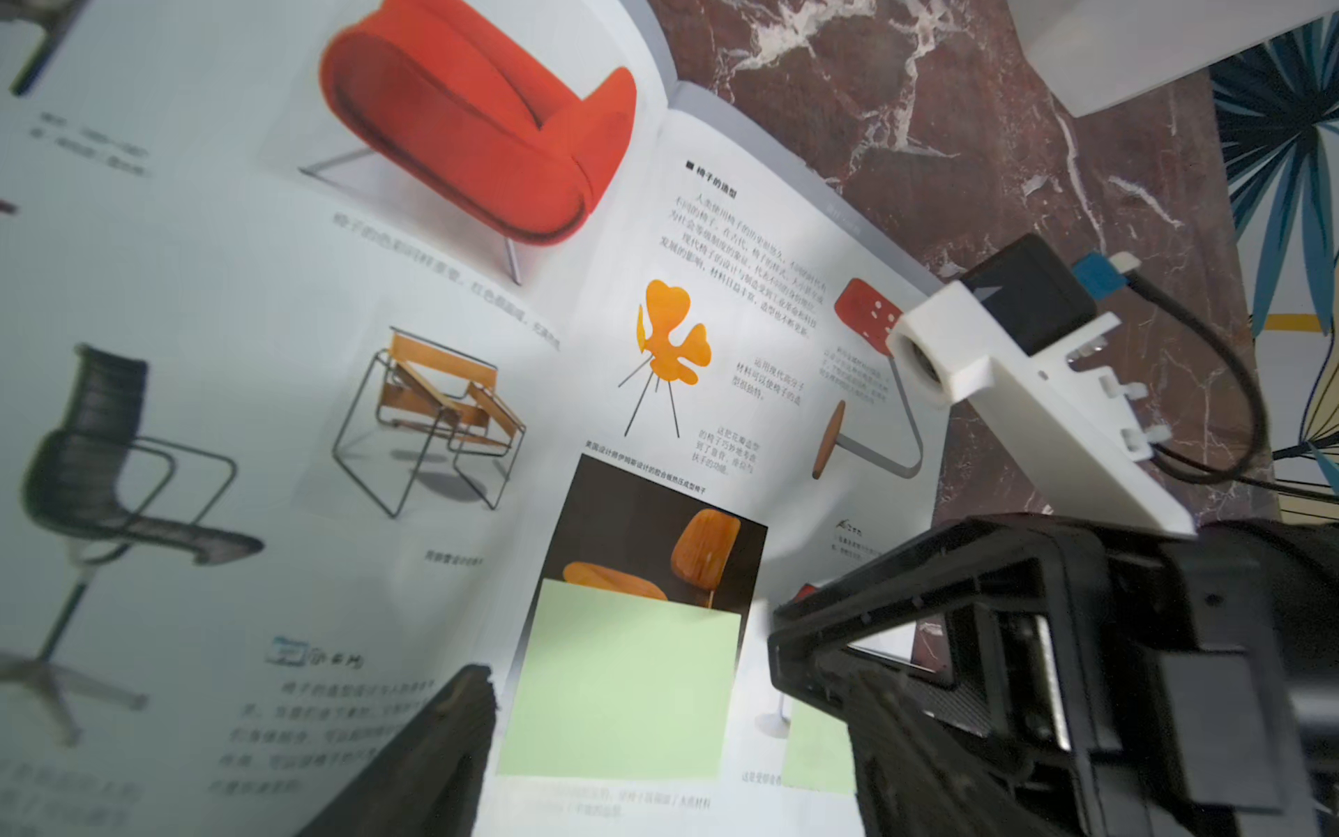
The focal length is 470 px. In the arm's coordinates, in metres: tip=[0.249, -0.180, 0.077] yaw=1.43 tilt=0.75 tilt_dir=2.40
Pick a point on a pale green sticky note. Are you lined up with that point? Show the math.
Pale green sticky note: at (621, 707)
Where the gripper would land if lowered vertically: (578, 608)
Gap right in the picture ≈ 0.015 m
Gap up in the picture ≈ -0.031 m
Picture right, in the arm's axes = (cos(yaw), sin(yaw)) = (cos(1.43), sin(1.43)) = (0.140, 0.990)
Picture up, in the arm's axes = (-sin(yaw), cos(yaw)) = (-0.990, 0.140)
Move = gap right × picture right + gap up × picture up = 0.015 × (0.140, 0.990) + (-0.031) × (-0.990, 0.140) = (0.033, 0.011) m
Goal = tip + move = (0.249, -0.180) + (0.033, 0.011) = (0.282, -0.169) m
Distance to move = √(0.033² + 0.011²) = 0.035 m
Lined up (within 0.02 m)? 0.035 ≥ 0.02, so no
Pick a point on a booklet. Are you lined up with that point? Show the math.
Booklet: at (453, 373)
Where the gripper would land if lowered vertically: (578, 608)
Gap right in the picture ≈ -0.040 m
Gap up in the picture ≈ 0.064 m
Picture right, in the arm's axes = (cos(yaw), sin(yaw)) = (cos(1.43), sin(1.43)) = (0.140, 0.990)
Picture up, in the arm's axes = (-sin(yaw), cos(yaw)) = (-0.990, 0.140)
Move = gap right × picture right + gap up × picture up = -0.040 × (0.140, 0.990) + 0.064 × (-0.990, 0.140) = (-0.069, -0.031) m
Goal = tip + move = (0.249, -0.180) + (-0.069, -0.031) = (0.180, -0.211) m
Distance to move = √((-0.069)² + (-0.031)²) = 0.076 m
Lined up (within 0.02 m)? 0.076 ≥ 0.02, so no
